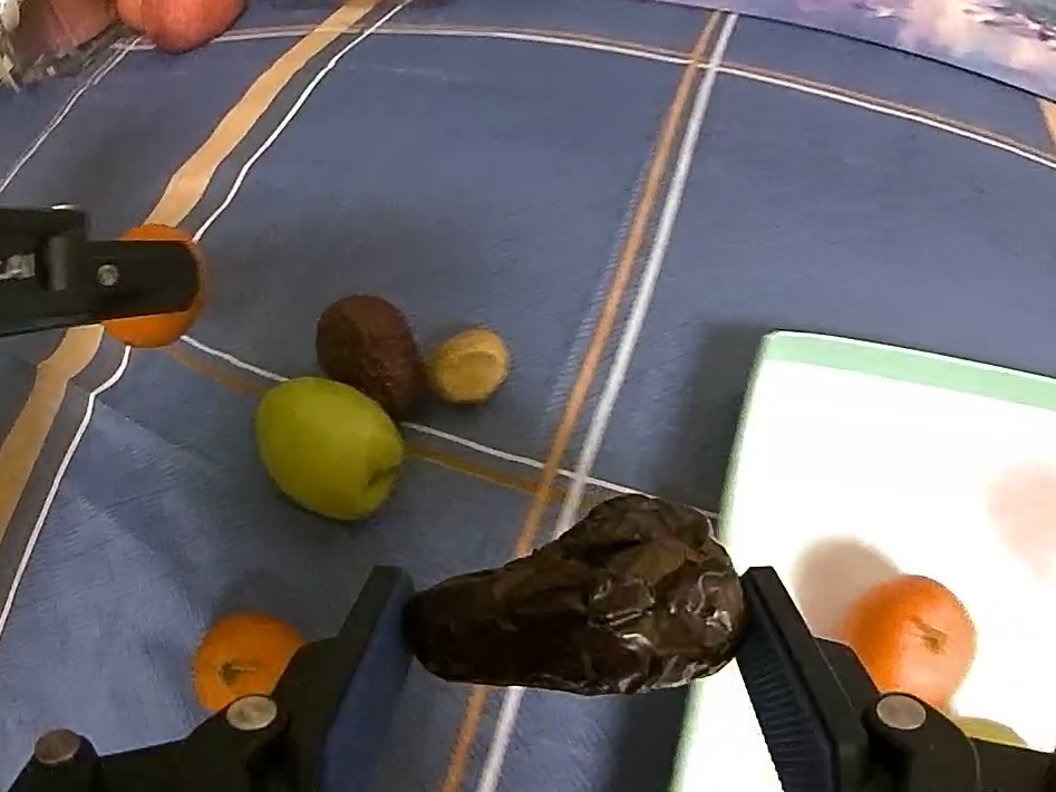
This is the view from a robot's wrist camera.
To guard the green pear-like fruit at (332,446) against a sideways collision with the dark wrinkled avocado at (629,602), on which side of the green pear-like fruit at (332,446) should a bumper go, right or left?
right
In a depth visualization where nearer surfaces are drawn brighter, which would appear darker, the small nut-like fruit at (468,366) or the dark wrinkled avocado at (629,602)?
the small nut-like fruit
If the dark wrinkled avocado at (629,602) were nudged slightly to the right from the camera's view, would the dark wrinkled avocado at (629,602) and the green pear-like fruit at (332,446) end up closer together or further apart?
further apart
